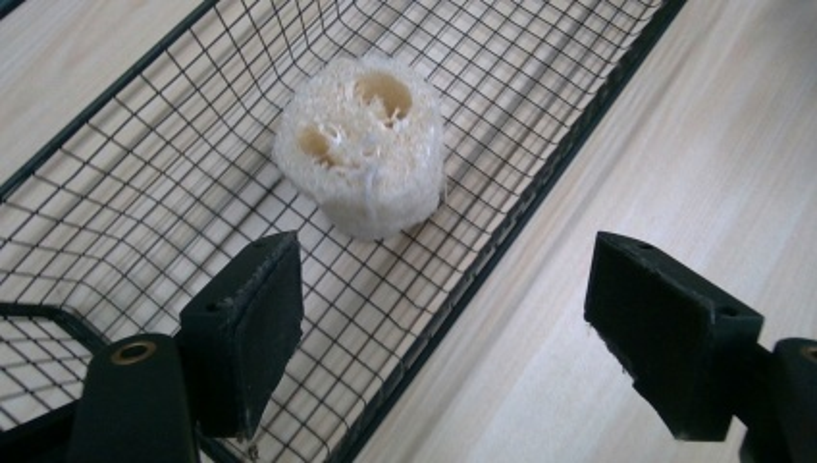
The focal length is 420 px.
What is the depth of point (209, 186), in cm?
22.1
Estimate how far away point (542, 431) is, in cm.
20.4
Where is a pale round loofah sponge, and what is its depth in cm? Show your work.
Position in the image: (359, 157)
Endpoints: (317, 201), (427, 85)
Apparent size = √((427 - 317)² + (201 - 85)²) = 160 px
Actual size ≈ 5.7 cm
Depth = focal length × actual size / apparent size = 420 × 5.7 / 160 = 15.0 cm
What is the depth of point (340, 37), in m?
0.245
